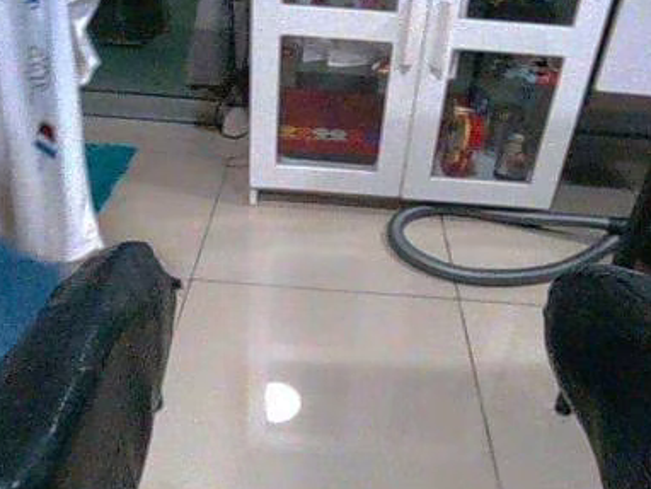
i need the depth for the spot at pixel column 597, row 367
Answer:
8.7 centimetres, roughly.
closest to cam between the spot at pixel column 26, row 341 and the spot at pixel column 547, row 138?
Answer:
The spot at pixel column 26, row 341 sits closer.
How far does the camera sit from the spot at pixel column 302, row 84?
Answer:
I'd say 138.5 centimetres.
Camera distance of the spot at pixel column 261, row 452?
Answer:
101.7 centimetres from the camera.
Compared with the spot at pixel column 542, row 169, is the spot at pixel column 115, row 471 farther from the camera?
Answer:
No.
